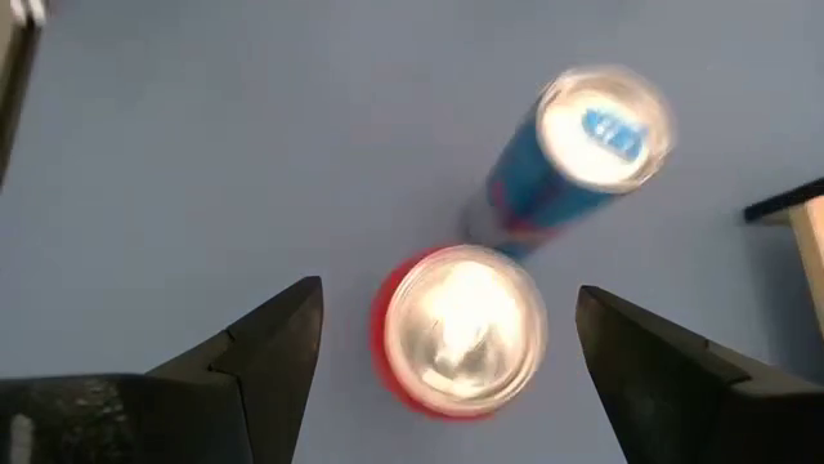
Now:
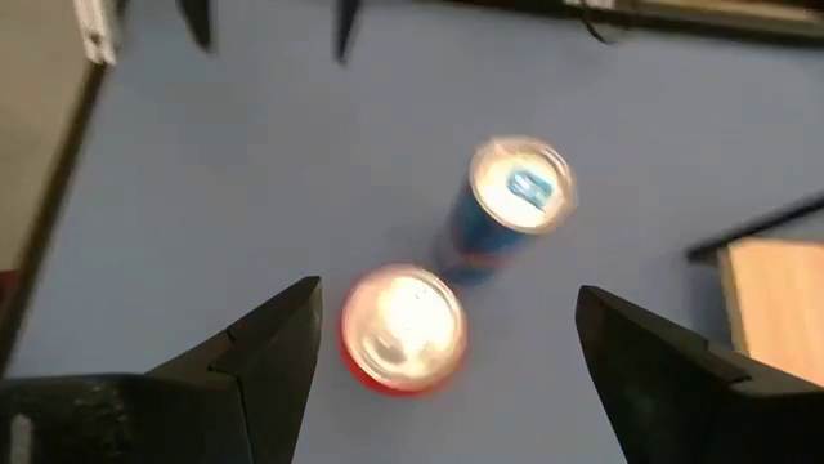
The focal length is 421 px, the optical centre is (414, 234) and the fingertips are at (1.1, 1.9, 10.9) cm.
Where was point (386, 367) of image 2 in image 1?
[435, 383]
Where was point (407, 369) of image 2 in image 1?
[461, 384]
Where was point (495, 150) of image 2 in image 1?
[568, 85]
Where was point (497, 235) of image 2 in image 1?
[563, 198]
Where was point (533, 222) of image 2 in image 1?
[616, 177]
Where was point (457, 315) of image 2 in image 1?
[531, 308]
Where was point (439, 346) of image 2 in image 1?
[506, 352]
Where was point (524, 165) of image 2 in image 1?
[606, 104]
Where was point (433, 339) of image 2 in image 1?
[498, 343]
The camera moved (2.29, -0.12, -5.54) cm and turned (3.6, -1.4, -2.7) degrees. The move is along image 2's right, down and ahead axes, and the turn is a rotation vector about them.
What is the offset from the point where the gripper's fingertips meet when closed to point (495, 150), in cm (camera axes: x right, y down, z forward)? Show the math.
Match in image 1: (568, 85)
Lens distortion: small
Corrected for the turn = (568, 85) rotated by (-3.6, 1.4, 2.7) degrees = (583, 120)
Shift in x = 583 - 495 = 88 px
Pixels from centre = 583 - 414 = 169 px
Depth = (focal length * move right - pixels from centre * move ahead) / shift = (421 * 2.29 - 169 * (-5.54)) / 88 = (964.09 - (-936.26)) / 88 = 1900.35 / 88 = 21.6 cm
Right of the camera = (x - centre x) * depth / focal length = (495 - 414) * 21.6 / 421 = 4.2 cm
Down from the camera = (y - centre y) * depth / focal length = (150 - 234) * 21.6 / 421 = -4.3 cm
Offset = (right, down, depth) - fingertips = (4.2, -4.3, 21.6) - (1.1, 1.9, 10.9) = (3.1, -6.2, 10.7) cm
Between the fingers? no
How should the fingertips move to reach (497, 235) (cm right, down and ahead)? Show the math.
Match in image 1: (563, 198)
Lens distortion: small
Corrected for the turn = (563, 198) rotated by (-3.6, 1.4, 2.7) degrees = (575, 232)
Shift in x = 575 - 497 = 78 px
Pixels from centre = 575 - 414 = 161 px
Depth = (focal length * move right - pixels from centre * move ahead) / shift = (421 * 2.29 - 161 * (-5.54)) / 78 = (964.09 - (-891.94)) / 78 = 1856.03 / 78 = 23.8 cm
Right of the camera = (x - centre x) * depth / focal length = (497 - 414) * 23.8 / 421 = 4.7 cm
Down from the camera = (y - centre y) * depth / focal length = (235 - 234) * 23.8 / 421 = 0.1 cm
Offset = (right, down, depth) - fingertips = (4.7, 0.1, 23.8) - (1.1, 1.9, 10.9) = (3.6, -1.8, 12.9) cm
Between the fingers? no
